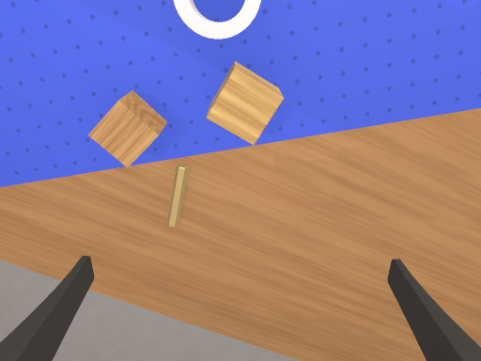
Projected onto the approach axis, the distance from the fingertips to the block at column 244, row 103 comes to 111 millimetres.
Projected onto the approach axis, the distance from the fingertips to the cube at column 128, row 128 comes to 113 millimetres.
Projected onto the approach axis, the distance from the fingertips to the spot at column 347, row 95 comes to 145 millimetres.
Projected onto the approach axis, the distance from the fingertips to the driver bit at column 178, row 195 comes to 138 millimetres.
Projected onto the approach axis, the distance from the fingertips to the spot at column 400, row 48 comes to 145 millimetres.
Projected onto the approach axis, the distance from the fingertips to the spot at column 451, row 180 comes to 147 millimetres.
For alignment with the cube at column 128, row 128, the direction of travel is left.
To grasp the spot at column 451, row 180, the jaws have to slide right.
